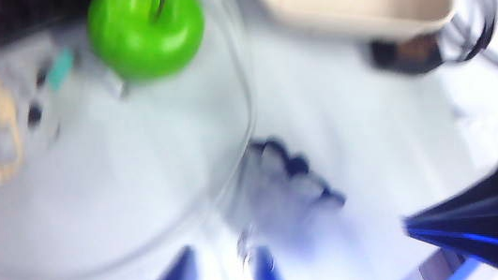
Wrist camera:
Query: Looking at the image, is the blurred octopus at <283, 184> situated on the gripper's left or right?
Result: right
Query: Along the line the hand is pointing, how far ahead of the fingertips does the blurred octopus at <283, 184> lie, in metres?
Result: 0.211m
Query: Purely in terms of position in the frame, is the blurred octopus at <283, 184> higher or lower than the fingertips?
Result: higher
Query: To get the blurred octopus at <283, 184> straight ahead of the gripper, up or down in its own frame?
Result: down
